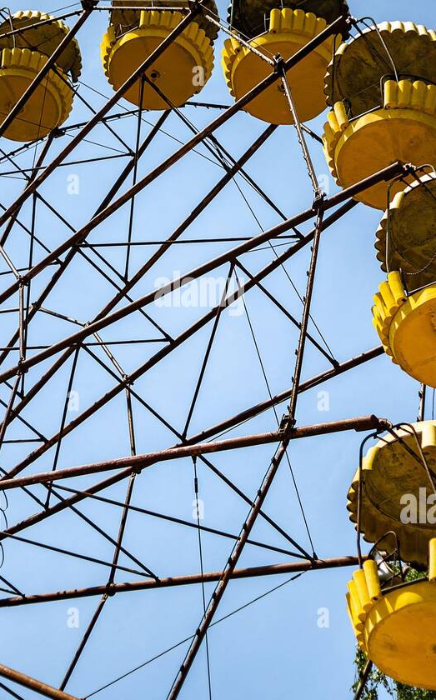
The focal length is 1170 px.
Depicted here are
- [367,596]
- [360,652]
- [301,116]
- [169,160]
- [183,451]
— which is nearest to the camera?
[367,596]

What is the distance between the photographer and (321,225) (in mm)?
11165

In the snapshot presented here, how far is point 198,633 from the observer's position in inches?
419

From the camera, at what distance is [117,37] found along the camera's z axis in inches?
679

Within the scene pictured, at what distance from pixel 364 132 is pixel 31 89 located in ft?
17.6

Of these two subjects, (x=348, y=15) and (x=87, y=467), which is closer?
(x=87, y=467)

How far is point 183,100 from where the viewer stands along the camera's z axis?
16817 millimetres

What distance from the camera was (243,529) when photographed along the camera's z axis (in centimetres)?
1070

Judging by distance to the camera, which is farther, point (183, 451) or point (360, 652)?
point (360, 652)

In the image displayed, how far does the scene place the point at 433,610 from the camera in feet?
29.8

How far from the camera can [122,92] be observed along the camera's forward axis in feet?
49.5

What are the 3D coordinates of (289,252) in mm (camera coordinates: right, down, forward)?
(740, -1003, 12070)

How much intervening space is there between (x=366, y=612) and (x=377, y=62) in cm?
643

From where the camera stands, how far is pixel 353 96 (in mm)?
13157

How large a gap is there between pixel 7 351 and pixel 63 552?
303 cm

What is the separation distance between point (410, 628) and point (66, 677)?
4.36m

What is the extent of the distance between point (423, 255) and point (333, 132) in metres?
2.22

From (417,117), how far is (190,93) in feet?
17.6

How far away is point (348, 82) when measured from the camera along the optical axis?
13177 mm

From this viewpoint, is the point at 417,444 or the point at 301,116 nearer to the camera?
the point at 417,444

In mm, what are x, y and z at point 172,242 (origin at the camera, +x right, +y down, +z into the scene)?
(-523, -1245, 13562)

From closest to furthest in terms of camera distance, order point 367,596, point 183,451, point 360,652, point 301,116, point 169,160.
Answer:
point 367,596, point 183,451, point 169,160, point 301,116, point 360,652

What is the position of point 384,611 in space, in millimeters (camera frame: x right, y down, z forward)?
(1318, 2066, 9305)
